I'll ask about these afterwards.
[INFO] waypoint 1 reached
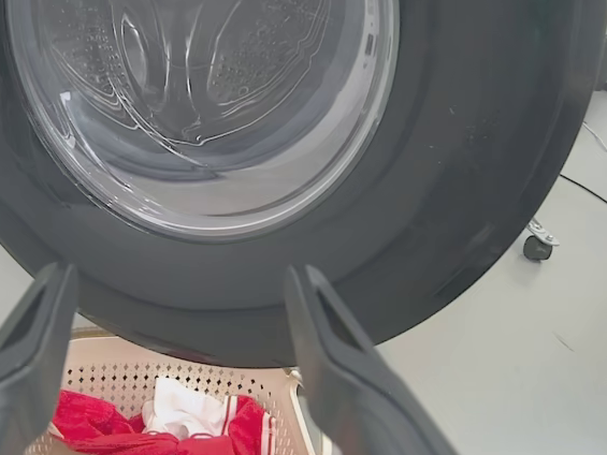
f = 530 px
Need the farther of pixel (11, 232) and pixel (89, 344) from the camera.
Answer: pixel (89, 344)
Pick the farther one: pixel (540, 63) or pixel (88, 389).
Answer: pixel (88, 389)
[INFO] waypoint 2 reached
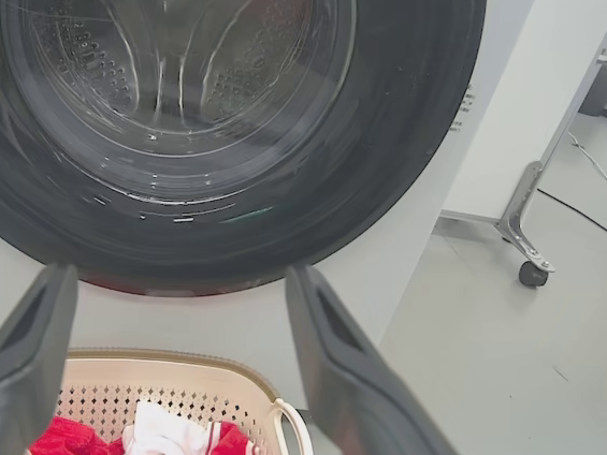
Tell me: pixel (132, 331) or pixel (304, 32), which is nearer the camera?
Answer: pixel (304, 32)
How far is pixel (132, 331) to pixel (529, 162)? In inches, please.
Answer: approximately 40.4 in
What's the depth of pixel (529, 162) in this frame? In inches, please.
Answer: approximately 50.5 in
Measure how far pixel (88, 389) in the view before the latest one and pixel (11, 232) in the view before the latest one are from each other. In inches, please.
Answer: approximately 8.3 in
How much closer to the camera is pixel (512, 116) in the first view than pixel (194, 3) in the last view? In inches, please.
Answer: 6.1 in
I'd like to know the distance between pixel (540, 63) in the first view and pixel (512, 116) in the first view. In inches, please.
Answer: approximately 1.1 in
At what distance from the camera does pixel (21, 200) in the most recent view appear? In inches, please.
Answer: approximately 17.8 in
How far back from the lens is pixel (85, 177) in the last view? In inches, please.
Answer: approximately 18.3 in
